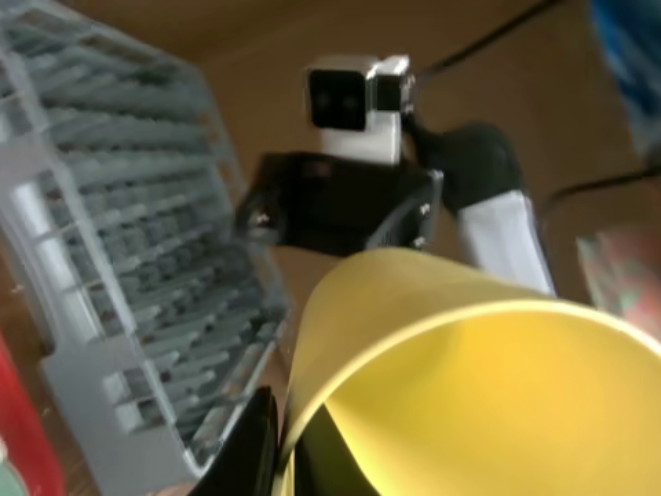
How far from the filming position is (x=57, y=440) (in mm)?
381

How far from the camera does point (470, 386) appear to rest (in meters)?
0.138

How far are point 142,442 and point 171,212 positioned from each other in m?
0.357

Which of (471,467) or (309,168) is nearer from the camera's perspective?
(471,467)

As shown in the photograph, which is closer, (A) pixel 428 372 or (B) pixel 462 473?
(B) pixel 462 473

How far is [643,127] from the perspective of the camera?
2.186 meters

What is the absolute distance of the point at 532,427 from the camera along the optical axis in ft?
0.385

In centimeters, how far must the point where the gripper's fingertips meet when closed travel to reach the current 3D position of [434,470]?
5.6

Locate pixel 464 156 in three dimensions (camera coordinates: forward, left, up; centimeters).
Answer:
(34.9, -10.1, 7.0)

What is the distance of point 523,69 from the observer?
2.840 ft

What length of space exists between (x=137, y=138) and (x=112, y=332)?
32.5 centimetres

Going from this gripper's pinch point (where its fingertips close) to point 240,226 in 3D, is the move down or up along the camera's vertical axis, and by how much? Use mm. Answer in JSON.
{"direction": "up", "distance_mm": 46}

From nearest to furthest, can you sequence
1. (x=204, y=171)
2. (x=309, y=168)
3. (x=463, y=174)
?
1. (x=309, y=168)
2. (x=463, y=174)
3. (x=204, y=171)

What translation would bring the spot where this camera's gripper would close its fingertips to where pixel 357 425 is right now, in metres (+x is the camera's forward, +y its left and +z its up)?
(0.041, -0.018, -0.019)

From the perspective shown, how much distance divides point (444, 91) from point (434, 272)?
87.8cm

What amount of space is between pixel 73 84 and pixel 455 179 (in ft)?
1.381

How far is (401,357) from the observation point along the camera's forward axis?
15.2 cm

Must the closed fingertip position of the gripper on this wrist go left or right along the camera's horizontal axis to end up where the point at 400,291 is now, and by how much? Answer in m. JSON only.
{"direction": "right", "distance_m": 0.023}

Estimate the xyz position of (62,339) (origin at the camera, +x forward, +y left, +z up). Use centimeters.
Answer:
(37.9, 24.1, -8.3)

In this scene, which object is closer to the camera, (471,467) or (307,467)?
(307,467)

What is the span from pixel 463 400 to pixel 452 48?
2.879ft

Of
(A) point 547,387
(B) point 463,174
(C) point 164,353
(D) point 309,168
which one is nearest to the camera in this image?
(A) point 547,387

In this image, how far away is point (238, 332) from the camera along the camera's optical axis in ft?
2.152

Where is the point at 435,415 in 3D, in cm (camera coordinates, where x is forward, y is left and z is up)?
(13.9, -3.2, -5.1)

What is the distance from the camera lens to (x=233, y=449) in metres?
0.065

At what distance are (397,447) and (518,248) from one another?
10.83 inches

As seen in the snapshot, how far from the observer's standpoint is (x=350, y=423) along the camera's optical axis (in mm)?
134
